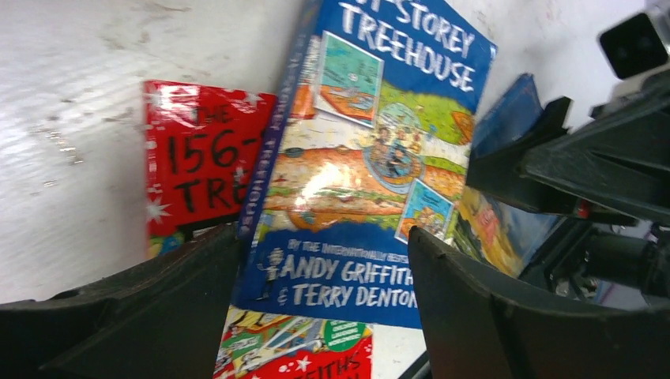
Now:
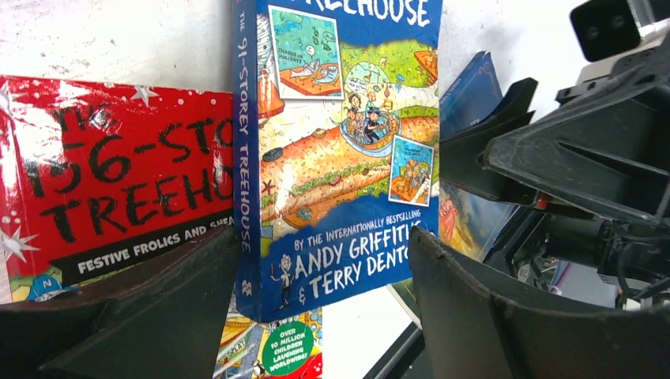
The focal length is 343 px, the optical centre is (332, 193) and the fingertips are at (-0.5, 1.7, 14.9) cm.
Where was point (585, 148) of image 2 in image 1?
[616, 156]
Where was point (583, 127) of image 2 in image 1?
[613, 138]
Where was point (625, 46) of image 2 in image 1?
[652, 64]
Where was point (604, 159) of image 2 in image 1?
[635, 165]
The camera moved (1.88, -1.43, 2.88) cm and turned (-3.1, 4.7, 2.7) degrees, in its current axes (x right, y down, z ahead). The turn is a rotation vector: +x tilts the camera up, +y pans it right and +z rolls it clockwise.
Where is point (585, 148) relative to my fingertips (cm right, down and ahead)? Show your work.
Match in image 1: (616, 156)
Lens distortion: small
With the camera's turn undone = (616, 156) rotated by (3.1, -4.7, -2.7) degrees = (571, 128)
Disparity in y = 128 − 148 = -20 px
Pixels from centre = 128 − 193 = -65 px
Depth = (focal length × move down − pixels from centre × move ahead) / disparity = (343 × (-1.43) − (-65) × 2.88) / (-20) = (-490.49 − (-187.2)) / (-20) = -303.29 / (-20) = 15.2 cm
Right of the camera = (x − centre x) × depth / focal length = (585 − 332) × 15.2 / 343 = 11.2 cm
Down from the camera = (y − centre y) × depth / focal length = (148 − 193) × 15.2 / 343 = -2.0 cm
Offset = (right, down, depth) − fingertips = (11.2, -2.0, 15.2) − (-0.5, 1.7, 14.9) = (11.7, -3.7, 0.3) cm
Would the fingertips close on that exact spot? no
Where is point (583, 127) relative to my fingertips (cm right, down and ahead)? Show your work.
Match in image 1: (613, 138)
Lens distortion: small
With the camera's turn undone = (613, 138) rotated by (3.1, -4.7, -2.7) degrees = (568, 111)
Disparity in y = 111 − 127 = -16 px
Pixels from centre = 111 − 193 = -82 px
Depth = (focal length × move down − pixels from centre × move ahead) / disparity = (343 × (-1.43) − (-82) × 2.88) / (-16) = (-490.49 − (-236.16)) / (-16) = -254.33 / (-16) = 15.9 cm
Right of the camera ≈ 11.8 cm
Down from the camera ≈ -3.1 cm
Offset = (right, down, depth) − fingertips = (11.8, -3.1, 15.9) − (-0.5, 1.7, 14.9) = (12.3, -4.8, 1.0) cm
Would the fingertips close on that exact spot? no
